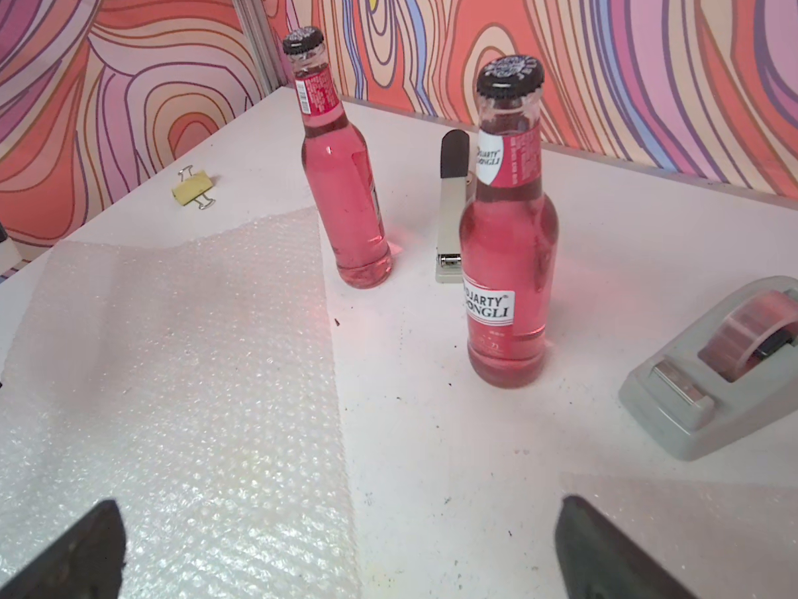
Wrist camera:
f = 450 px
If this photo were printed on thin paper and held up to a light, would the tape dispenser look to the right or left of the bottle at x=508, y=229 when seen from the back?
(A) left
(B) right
(A)
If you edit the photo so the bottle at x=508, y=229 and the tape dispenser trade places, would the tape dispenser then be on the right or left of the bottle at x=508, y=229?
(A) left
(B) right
(A)
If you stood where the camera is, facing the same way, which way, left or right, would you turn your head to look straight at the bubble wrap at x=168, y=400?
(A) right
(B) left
(B)
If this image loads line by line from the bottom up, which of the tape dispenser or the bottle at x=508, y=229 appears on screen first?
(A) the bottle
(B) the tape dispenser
(B)
